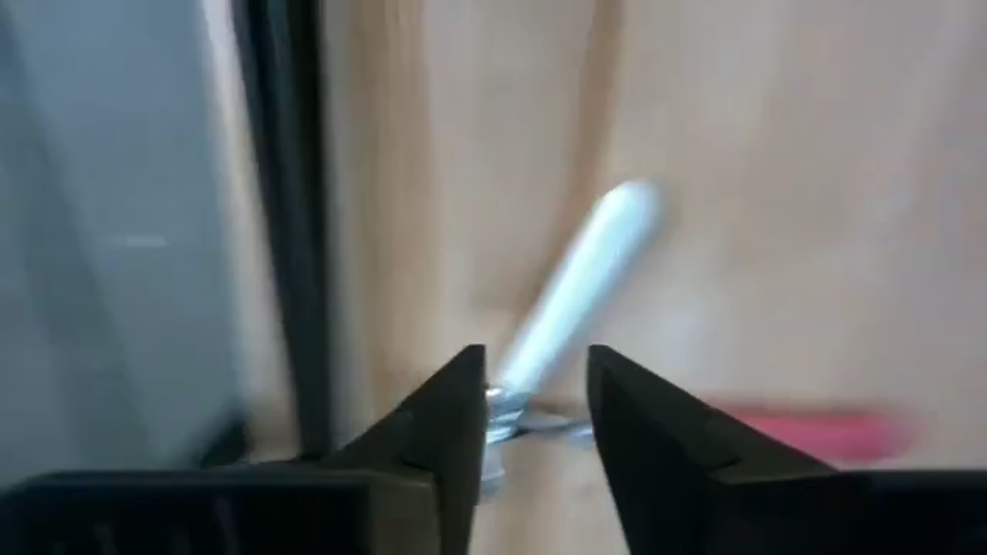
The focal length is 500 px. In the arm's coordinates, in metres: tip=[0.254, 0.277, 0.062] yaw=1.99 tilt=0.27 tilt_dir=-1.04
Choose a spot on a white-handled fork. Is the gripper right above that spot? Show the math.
White-handled fork: at (586, 270)
Spot straight below the gripper: (576, 277)
Offset right in the picture: about 0.003 m
Offset up in the picture: about 0.002 m
Picture right, in the arm's axes = (cos(yaw), sin(yaw)) = (cos(1.99), sin(1.99)) = (-0.407, 0.913)
Picture up, in the arm's axes = (-sin(yaw), cos(yaw)) = (-0.913, -0.407)
Move = offset right * picture right + offset up * picture up = 0.003 * (-0.407, 0.913) + 0.002 * (-0.913, -0.407) = (-0.003, 0.002) m
New position = tip + move = (0.254, 0.277) + (-0.003, 0.002) = (0.251, 0.279) m
Length of the move = sqrt((-0.003)^2 + 0.002^2) = 0.004 m
Lined up (within 0.02 m)? 0.004 < 0.02, so yes
